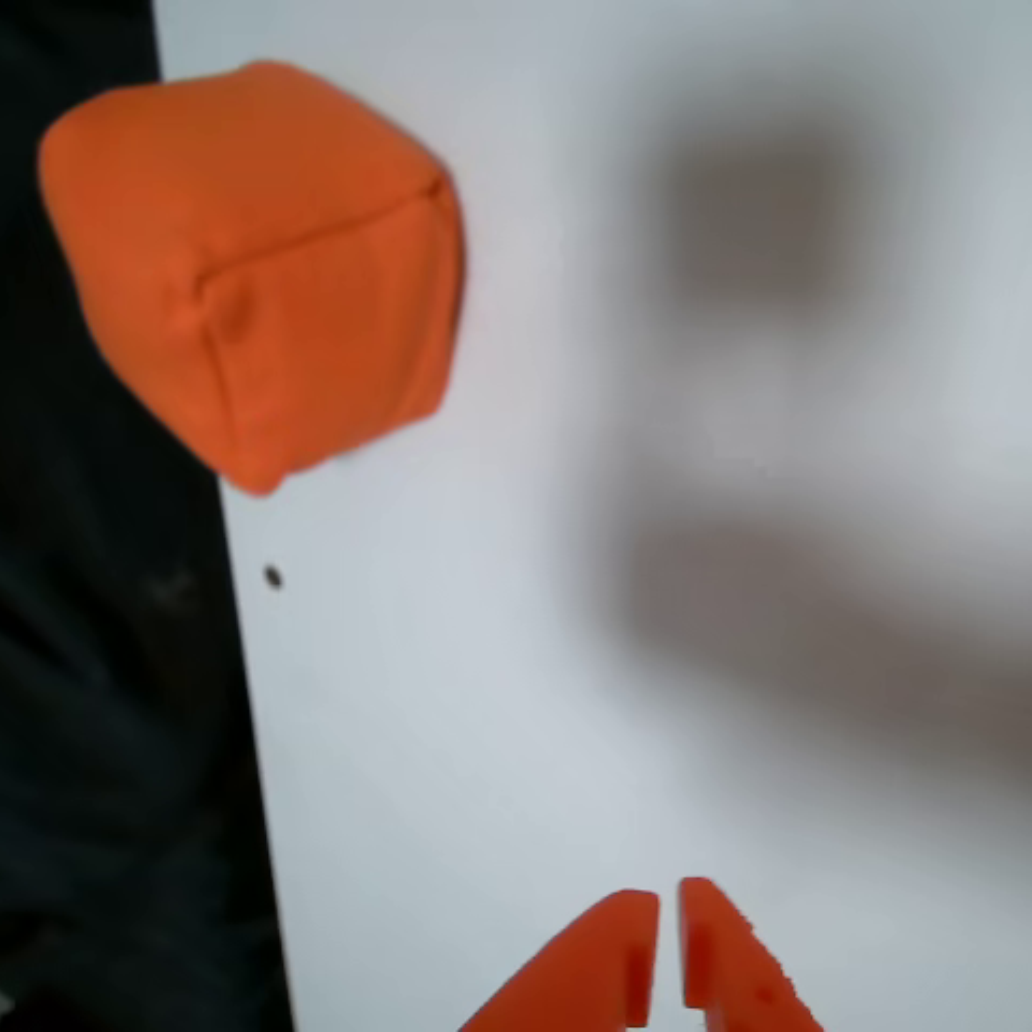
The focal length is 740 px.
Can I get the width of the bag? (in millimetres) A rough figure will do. The true width of the bag is 80 mm.
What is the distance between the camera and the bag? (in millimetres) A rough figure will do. The camera is separated from the bag by 130 mm.
